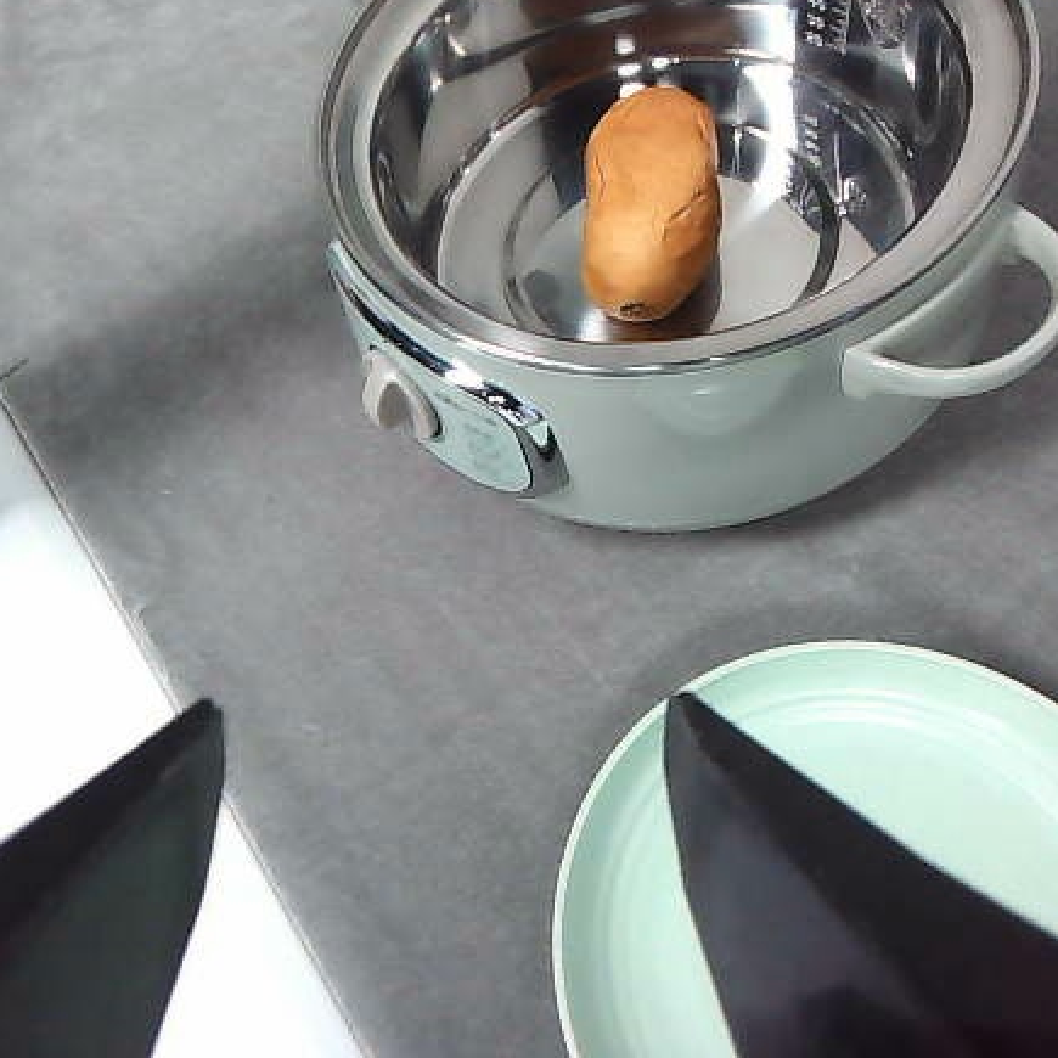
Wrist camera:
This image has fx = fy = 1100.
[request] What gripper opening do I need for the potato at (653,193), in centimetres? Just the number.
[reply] 4.9
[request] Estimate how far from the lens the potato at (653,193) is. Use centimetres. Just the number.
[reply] 39.7
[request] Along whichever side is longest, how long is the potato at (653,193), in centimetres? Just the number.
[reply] 8.8
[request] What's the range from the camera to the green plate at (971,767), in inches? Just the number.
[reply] 14.7
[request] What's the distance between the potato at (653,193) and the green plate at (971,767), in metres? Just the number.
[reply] 0.226
